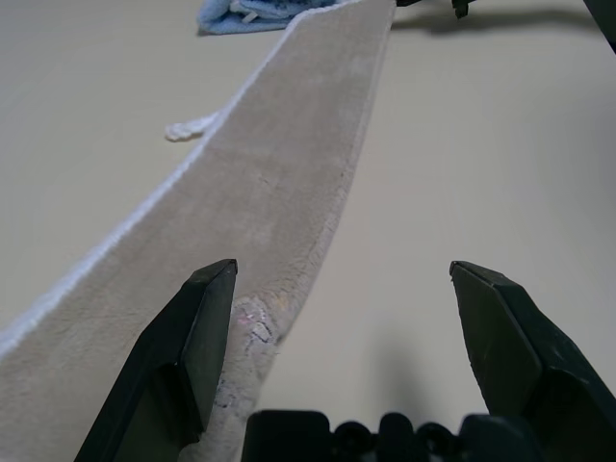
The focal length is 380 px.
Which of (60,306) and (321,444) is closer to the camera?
(321,444)

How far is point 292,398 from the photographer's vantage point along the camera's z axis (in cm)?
16.1

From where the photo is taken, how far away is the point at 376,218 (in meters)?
0.229

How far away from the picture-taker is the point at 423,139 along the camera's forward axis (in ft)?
0.923

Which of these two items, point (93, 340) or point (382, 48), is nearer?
point (93, 340)

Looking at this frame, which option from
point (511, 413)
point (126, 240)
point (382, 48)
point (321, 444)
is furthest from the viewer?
point (382, 48)

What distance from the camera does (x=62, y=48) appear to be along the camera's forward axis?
1.550 feet

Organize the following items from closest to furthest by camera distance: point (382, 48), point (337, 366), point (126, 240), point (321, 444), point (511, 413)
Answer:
point (321, 444) → point (511, 413) → point (337, 366) → point (126, 240) → point (382, 48)

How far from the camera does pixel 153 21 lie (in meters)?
0.517

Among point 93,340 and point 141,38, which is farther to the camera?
point 141,38

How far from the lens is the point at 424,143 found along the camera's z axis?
0.277 meters

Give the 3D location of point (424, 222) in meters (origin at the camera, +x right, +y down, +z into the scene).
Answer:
(0.069, -0.008, 0.224)

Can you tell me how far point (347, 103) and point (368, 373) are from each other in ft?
0.725

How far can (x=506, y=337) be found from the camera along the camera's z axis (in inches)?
3.41

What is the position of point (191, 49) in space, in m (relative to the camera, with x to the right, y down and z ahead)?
(-0.134, -0.217, 0.437)

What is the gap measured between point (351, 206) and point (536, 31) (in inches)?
13.23

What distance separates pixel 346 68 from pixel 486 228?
0.728 ft

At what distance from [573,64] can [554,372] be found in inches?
15.08

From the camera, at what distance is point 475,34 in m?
0.405

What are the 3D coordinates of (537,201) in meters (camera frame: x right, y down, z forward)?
(0.140, -0.022, 0.229)

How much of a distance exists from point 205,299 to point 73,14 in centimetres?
66.6

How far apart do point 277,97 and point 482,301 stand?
268 millimetres

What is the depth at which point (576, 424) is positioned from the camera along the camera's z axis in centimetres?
7.0
